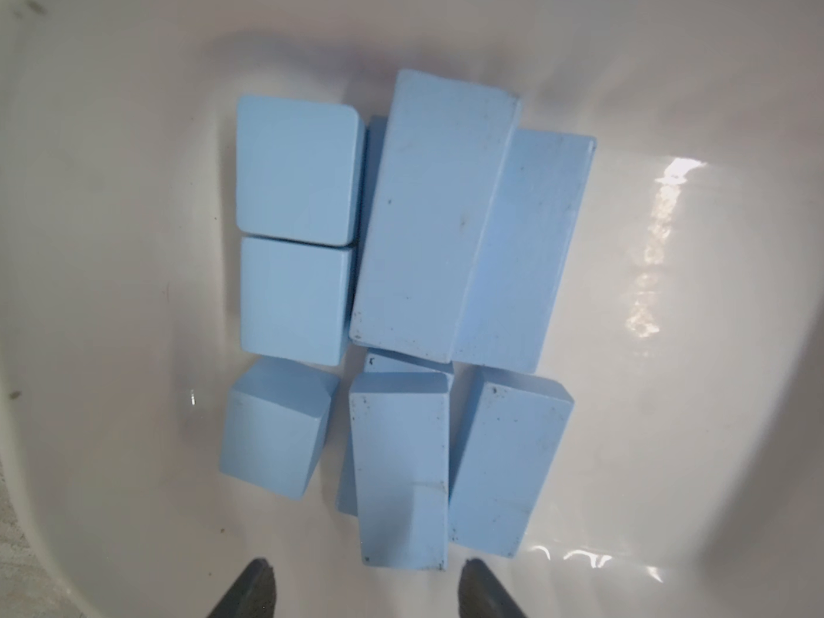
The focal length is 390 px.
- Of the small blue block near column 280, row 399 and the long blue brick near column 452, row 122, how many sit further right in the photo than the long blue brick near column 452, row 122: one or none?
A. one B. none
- B. none
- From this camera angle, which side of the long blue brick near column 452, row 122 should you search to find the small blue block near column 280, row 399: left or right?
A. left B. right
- A. left
